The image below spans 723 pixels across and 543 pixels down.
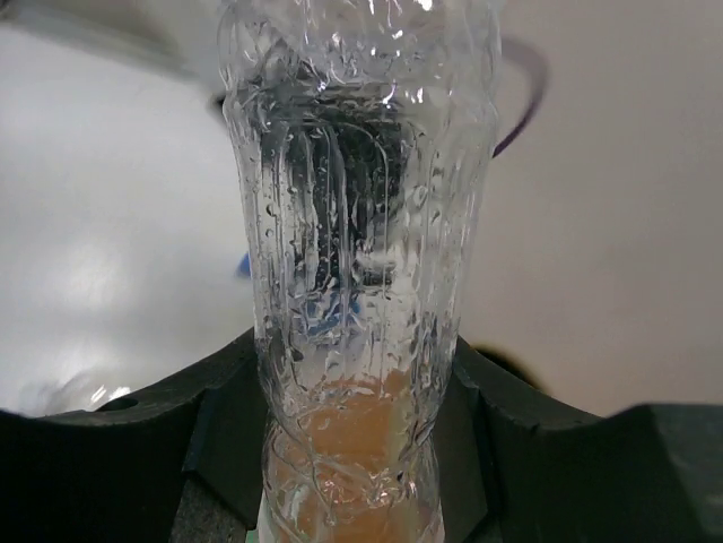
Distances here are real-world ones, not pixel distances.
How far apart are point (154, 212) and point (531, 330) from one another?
55.5 cm

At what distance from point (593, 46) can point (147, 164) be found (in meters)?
0.639

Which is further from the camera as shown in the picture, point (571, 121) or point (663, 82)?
point (571, 121)

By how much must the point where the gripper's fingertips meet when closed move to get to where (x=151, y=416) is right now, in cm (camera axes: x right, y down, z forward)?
(-2.7, 0.3, -8.4)

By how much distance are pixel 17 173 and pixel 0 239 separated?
0.086 m

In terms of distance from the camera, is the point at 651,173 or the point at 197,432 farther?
the point at 651,173

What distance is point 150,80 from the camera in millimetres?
656

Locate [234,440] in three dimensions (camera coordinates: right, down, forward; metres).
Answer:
(-0.028, 0.035, 0.089)

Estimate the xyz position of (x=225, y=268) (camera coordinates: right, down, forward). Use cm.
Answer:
(-19.5, 0.1, 59.1)

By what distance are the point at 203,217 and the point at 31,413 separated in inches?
11.68

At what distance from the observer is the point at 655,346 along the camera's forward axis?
0.525 metres

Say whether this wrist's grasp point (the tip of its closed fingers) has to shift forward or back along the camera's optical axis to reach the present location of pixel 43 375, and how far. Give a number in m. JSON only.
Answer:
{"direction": "forward", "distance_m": 0.282}

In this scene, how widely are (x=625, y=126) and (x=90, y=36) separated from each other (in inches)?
29.64

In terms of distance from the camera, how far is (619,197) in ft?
1.883

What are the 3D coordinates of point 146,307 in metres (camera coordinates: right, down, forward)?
(-0.262, 0.045, 0.513)

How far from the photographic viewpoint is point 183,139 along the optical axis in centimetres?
64.3

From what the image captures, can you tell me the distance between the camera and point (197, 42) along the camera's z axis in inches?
28.02

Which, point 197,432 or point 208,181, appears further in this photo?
point 208,181

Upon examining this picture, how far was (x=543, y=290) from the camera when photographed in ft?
2.146

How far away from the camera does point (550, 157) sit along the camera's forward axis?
0.661 m

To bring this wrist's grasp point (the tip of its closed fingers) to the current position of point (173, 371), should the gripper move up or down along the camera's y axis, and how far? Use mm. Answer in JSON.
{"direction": "down", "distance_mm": 98}

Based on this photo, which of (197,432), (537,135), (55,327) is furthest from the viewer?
(537,135)

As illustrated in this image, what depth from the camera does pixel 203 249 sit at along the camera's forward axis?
0.587 m

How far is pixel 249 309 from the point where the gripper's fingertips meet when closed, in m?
0.465

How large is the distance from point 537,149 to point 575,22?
188 millimetres

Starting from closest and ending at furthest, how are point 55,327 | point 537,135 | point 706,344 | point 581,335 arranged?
point 55,327, point 706,344, point 581,335, point 537,135

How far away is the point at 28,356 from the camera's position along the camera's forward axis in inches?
16.96
